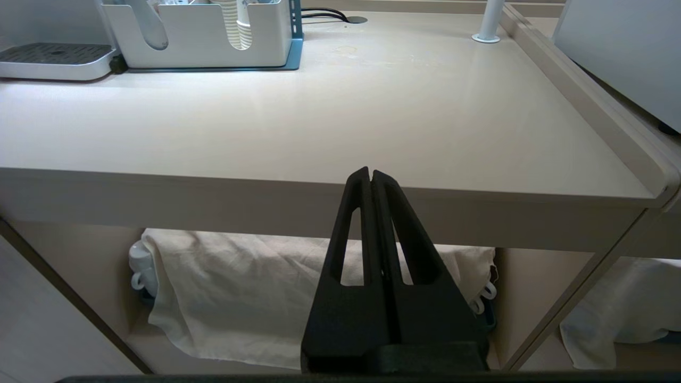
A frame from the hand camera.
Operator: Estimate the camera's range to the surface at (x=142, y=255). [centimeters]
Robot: 71.4
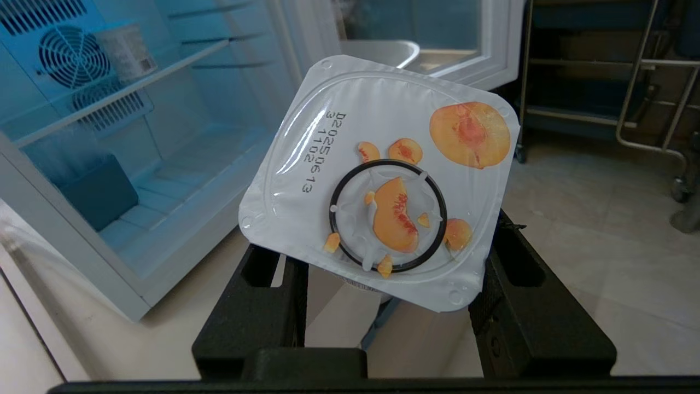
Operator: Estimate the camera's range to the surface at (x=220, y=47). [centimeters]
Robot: 51.2
